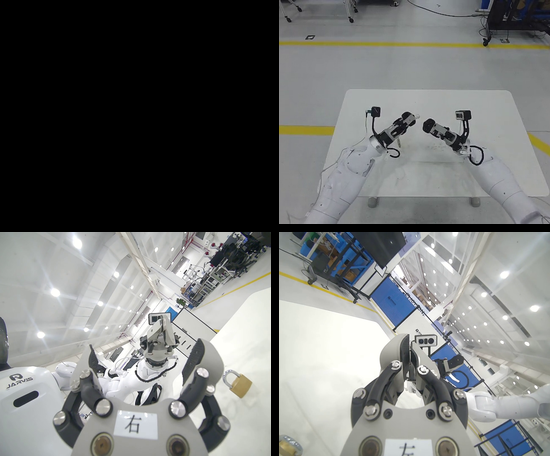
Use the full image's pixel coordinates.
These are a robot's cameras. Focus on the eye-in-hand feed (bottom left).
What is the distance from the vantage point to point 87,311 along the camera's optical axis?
4082 millimetres

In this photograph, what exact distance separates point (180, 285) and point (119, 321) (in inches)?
166.45

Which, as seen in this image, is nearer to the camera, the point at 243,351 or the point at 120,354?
the point at 243,351

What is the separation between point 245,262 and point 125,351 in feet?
23.534

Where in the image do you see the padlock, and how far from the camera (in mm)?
(241, 387), 222 mm

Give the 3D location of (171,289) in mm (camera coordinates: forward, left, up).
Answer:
(6184, -1990, 3091)

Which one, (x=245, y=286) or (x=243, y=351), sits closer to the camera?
(x=243, y=351)

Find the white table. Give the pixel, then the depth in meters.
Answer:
[249, 327], 0.350 meters

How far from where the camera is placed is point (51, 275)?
2480 mm

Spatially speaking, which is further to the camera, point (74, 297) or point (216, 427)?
point (74, 297)

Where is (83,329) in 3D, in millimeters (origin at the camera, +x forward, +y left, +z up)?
(4738, 2668, 479)

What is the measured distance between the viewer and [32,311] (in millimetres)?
2705

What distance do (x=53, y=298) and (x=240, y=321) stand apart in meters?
4.190

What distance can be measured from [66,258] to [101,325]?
331.9 cm

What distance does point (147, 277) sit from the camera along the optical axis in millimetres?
5629

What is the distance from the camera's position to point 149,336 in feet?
0.798

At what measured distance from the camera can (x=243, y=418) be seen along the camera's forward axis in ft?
0.637

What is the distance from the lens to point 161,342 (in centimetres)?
24.6

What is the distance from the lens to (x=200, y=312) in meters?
4.807
